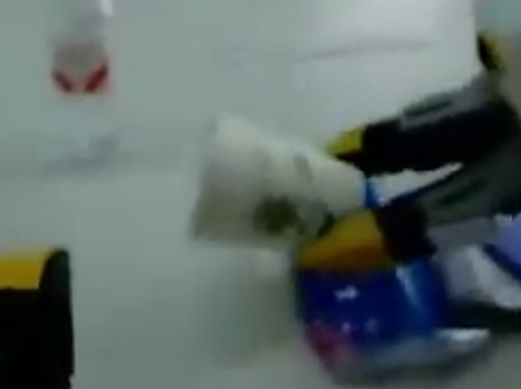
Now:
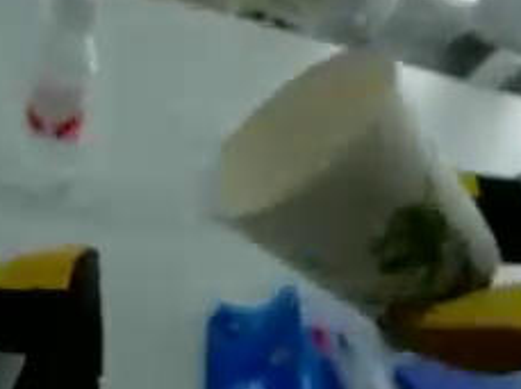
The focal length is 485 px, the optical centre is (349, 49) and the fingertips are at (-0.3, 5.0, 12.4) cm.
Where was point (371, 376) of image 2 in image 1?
[465, 253]
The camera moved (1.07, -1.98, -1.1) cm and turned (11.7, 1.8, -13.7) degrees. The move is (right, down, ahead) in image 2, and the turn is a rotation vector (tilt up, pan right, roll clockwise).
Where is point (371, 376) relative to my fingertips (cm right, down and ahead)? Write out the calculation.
In image 1: (465, 253)
Lens distortion: too large to triangulate
Estimated depth ≈ 28.1 cm
Right of the camera ≈ 1.6 cm
Down from the camera ≈ 22.7 cm
Offset = (right, down, depth) − fingertips = (1.6, 22.7, 28.1) − (-0.3, 5.0, 12.4) = (1.9, 17.7, 15.7) cm
Between the fingers? no
